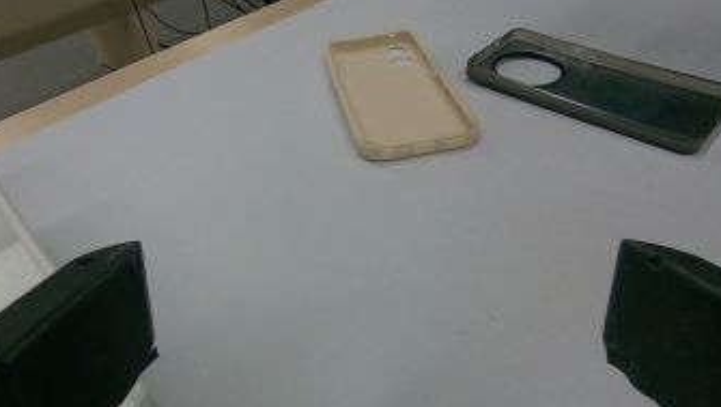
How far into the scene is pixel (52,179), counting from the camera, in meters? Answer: 0.310 m
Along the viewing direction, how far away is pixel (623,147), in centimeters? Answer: 30.5 cm
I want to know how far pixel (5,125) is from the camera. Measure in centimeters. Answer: 41.4 cm
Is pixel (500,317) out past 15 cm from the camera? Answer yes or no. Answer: Yes
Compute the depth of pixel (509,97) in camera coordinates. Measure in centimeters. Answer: 35.5 cm
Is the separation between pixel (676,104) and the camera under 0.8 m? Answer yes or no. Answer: Yes
